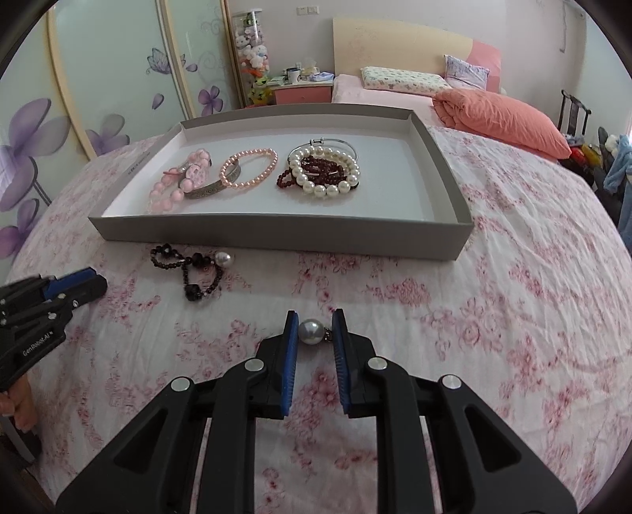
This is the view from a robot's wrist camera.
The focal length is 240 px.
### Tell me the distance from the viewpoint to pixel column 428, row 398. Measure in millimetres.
65 millimetres

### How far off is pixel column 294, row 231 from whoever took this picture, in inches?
5.6 inches

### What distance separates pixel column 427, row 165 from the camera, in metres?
0.200 metres

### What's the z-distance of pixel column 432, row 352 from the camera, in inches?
4.4 inches

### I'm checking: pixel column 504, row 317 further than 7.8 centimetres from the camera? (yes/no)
Yes

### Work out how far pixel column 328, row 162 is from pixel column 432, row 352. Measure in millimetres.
176 millimetres

